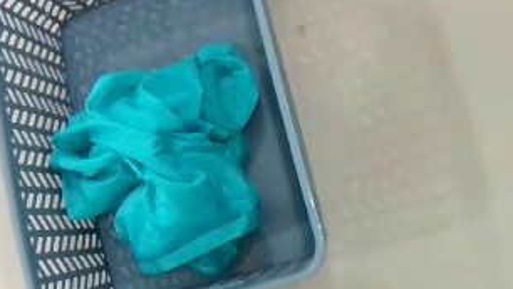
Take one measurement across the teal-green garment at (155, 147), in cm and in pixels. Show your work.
True size ≈ 16.1 cm
Edges: (155, 71), (155, 273)
Size in the image = 273 - 71 = 202 px
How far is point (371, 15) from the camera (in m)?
0.51
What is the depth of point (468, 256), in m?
0.51
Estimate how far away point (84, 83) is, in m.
0.53
